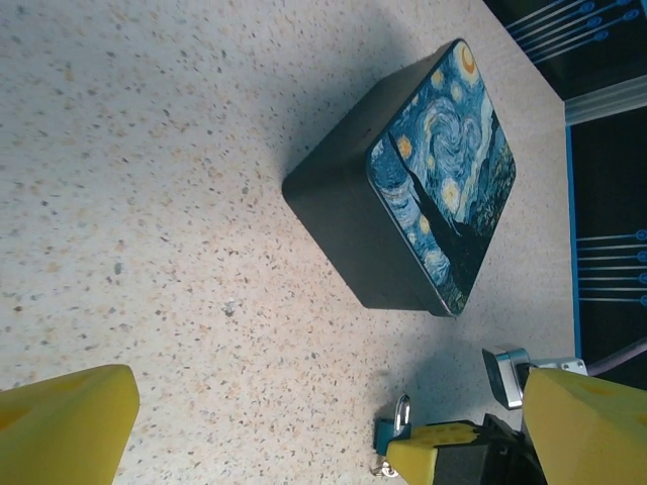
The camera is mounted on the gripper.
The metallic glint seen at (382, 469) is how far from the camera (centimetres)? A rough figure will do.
I'd say 30 centimetres.
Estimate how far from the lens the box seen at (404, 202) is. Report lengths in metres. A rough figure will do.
Roughly 0.22 metres from the viewpoint.
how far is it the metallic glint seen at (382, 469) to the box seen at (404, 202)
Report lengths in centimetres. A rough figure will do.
Estimated: 21 centimetres.
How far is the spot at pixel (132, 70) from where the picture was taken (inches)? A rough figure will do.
It's 8 inches away.
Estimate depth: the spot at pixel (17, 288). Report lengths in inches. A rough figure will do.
6 inches.
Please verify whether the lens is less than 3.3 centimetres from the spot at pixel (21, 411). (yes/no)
no
